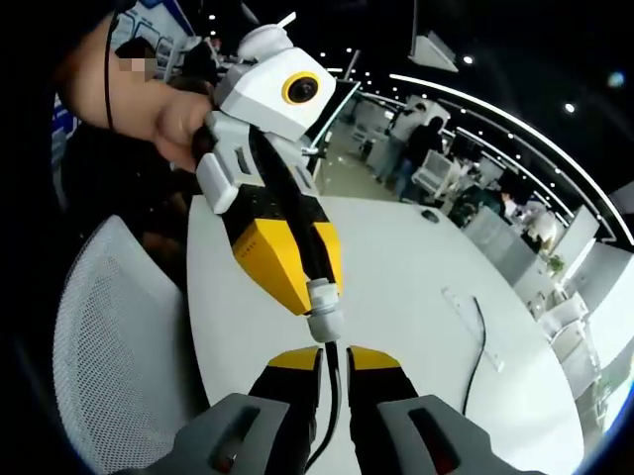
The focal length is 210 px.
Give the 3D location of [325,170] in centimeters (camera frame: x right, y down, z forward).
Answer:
(-2.0, -117.1, 316.0)

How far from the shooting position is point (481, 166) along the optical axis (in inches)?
119.56

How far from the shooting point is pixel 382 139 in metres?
3.66

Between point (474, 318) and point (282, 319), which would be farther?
point (474, 318)

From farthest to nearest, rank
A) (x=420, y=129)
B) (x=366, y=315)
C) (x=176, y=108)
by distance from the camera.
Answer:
1. (x=420, y=129)
2. (x=366, y=315)
3. (x=176, y=108)

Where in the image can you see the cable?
(334, 384)

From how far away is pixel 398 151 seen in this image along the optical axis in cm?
302.2

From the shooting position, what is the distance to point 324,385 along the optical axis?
24.9 cm

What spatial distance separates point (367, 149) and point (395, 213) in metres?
3.88

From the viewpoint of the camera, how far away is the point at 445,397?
0.27 meters

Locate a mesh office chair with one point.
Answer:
(119,346)

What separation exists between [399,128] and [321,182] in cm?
165.7

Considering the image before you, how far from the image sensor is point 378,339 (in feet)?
1.11

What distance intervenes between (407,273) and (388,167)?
124.94 inches

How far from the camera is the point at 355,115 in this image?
436.1 cm

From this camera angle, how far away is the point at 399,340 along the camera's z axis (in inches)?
13.77

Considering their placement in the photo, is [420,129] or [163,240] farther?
[420,129]

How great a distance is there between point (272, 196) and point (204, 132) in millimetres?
64

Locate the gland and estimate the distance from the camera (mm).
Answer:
(324, 309), 100 mm

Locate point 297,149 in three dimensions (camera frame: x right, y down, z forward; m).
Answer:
(-0.024, -0.080, 0.163)
